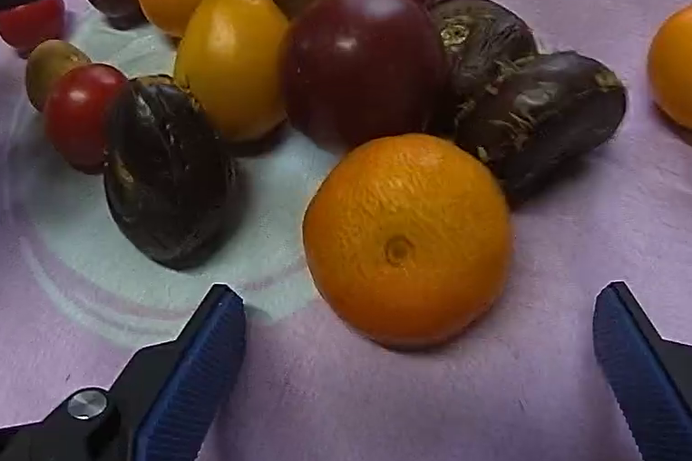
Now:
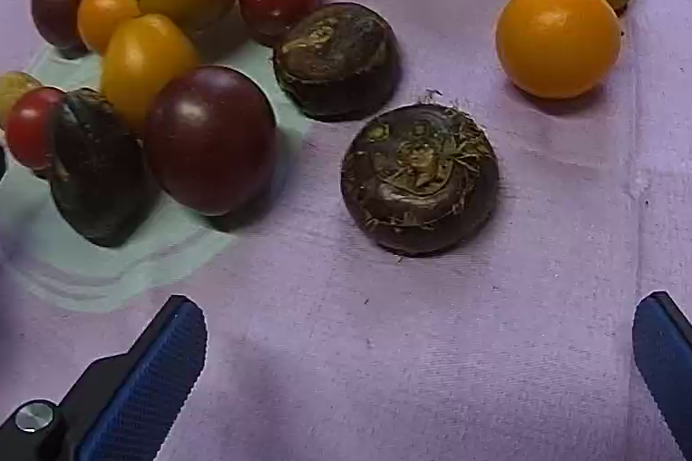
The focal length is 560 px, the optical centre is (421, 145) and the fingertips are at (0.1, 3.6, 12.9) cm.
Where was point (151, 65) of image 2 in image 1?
[246, 51]
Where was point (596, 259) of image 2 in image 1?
out of view
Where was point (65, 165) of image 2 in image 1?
[129, 169]
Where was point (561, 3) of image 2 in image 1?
out of view
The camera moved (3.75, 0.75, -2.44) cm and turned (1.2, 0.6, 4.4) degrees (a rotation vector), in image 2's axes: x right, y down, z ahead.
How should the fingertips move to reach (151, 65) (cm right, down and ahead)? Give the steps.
Match in image 1: (246, 51)
Lens distortion: too large to triangulate
Estimated depth ≈ 15.7 cm
Right of the camera ≈ -8.3 cm
Down from the camera ≈ -2.5 cm
Offset = (right, down, depth) − fingertips = (-8.3, -2.5, 15.7) − (0.1, 3.6, 12.9) = (-8.4, -6.1, 2.8) cm
Would the fingertips close on that exact spot? no
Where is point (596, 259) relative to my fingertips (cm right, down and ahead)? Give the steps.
Match in image 1: out of view, so can't triangulate
Estimated depth ≈ 14.1 cm
Right of the camera ≈ 4.6 cm
Down from the camera ≈ 3.0 cm
Offset = (right, down, depth) − fingertips = (4.6, 3.0, 14.1) − (0.1, 3.6, 12.9) = (4.5, -0.6, 1.2) cm
Would the fingertips close on that exact spot? maybe
